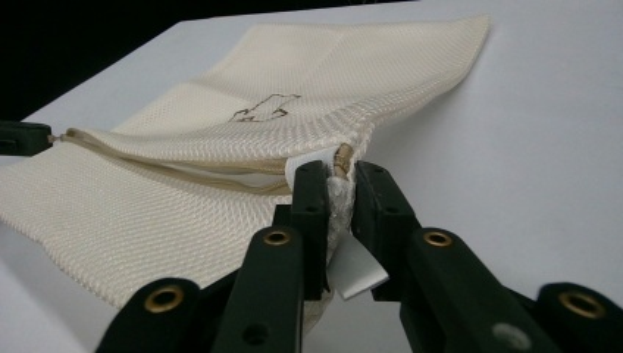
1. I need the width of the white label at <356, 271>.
1.3 centimetres
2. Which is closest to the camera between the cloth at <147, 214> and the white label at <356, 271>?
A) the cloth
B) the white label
B)
